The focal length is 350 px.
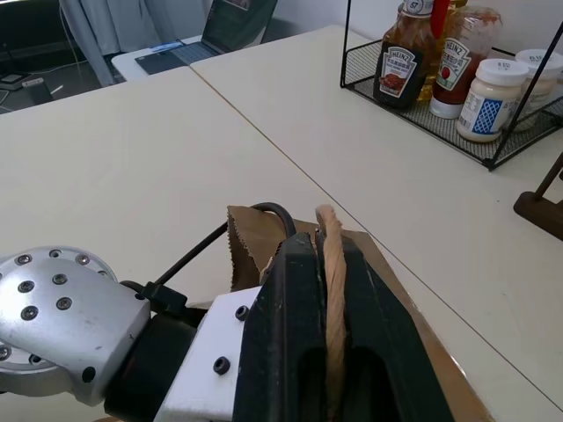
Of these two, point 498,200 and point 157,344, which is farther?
point 498,200

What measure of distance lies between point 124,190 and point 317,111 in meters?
0.31

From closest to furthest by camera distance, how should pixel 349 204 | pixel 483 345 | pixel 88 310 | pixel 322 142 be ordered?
pixel 88 310
pixel 483 345
pixel 349 204
pixel 322 142

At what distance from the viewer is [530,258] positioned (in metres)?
0.35

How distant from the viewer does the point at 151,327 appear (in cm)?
16.3

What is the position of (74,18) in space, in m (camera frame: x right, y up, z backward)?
(-0.745, 0.706, -1.260)

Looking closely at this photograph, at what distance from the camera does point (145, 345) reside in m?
0.15

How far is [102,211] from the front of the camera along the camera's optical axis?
0.41 m

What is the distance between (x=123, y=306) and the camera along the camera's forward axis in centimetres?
16.0

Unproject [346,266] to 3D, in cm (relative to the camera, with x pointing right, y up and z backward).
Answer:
(1.4, -1.2, -7.3)

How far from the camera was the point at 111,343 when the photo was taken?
0.478 feet

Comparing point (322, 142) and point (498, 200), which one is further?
point (322, 142)

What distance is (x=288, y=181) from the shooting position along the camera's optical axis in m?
0.44

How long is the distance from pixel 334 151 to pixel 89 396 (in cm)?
40.3

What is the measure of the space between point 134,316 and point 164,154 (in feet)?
1.20

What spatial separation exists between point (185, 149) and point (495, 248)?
0.40 meters

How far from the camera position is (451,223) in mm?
381

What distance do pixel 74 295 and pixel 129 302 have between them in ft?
0.08

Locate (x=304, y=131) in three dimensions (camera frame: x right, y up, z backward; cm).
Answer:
(4.0, 11.8, -51.7)

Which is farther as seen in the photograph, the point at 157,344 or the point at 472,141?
the point at 472,141

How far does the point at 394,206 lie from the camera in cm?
40.2

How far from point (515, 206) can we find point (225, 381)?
0.41 metres

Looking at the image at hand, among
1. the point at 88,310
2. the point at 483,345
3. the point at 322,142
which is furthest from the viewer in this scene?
the point at 322,142
